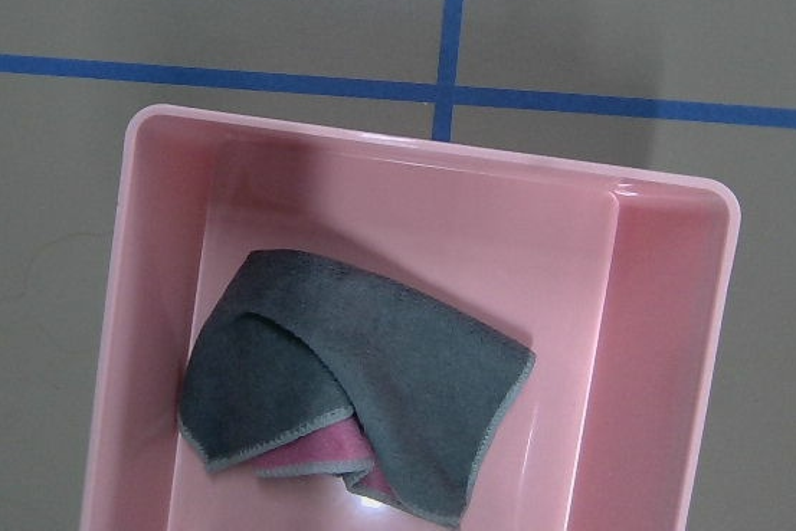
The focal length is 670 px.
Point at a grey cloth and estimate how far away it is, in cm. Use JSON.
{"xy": [313, 340], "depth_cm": 33.4}
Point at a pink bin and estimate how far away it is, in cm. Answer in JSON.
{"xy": [595, 264], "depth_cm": 35.9}
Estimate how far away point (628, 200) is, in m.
0.350
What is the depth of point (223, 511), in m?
0.382
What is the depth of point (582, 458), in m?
0.364
